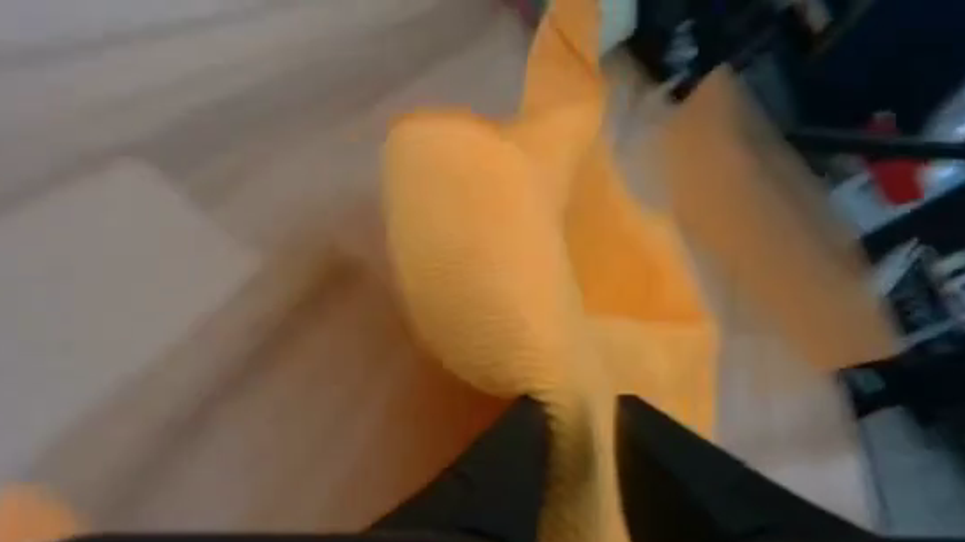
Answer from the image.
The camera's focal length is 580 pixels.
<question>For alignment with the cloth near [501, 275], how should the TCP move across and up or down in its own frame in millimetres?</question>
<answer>16 mm left and 25 mm up</answer>
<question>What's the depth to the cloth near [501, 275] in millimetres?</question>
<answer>116 mm</answer>
